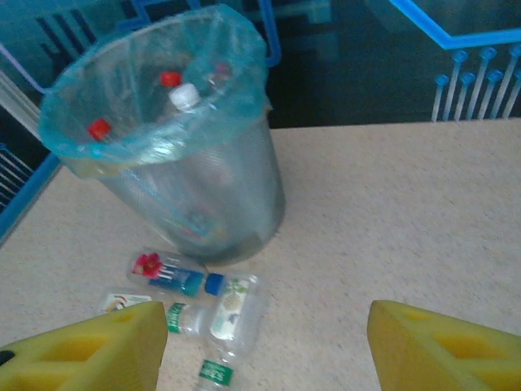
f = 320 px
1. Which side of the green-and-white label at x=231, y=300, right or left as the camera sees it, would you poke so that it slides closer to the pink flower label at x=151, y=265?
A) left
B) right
B) right
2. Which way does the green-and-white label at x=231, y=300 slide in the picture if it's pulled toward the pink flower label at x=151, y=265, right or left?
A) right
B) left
B) left
